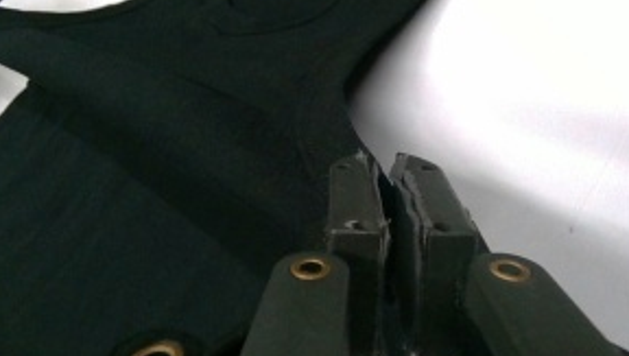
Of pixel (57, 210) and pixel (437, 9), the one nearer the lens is pixel (437, 9).
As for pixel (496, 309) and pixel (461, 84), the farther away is pixel (461, 84).
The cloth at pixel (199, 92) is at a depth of 0.233 metres.
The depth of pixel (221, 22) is 0.274 metres.
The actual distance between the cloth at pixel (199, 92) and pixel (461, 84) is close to 0.124 metres.
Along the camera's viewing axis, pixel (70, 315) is 0.218 metres out.
